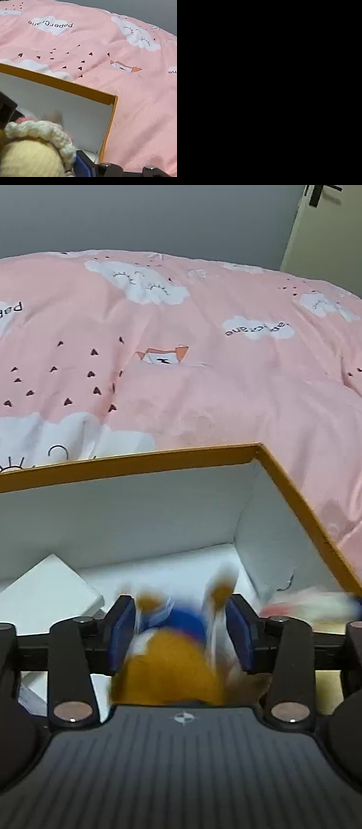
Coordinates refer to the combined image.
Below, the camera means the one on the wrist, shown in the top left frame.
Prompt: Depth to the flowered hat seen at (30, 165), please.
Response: 4.1 inches or so.

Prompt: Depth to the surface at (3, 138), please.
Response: 4.7 inches or so.

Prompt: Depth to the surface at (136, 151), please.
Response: 12.5 inches or so.

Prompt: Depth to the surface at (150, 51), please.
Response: 31.3 inches or so.

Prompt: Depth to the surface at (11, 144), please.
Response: 4.6 inches or so.

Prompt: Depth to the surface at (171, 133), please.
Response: 13.2 inches or so.

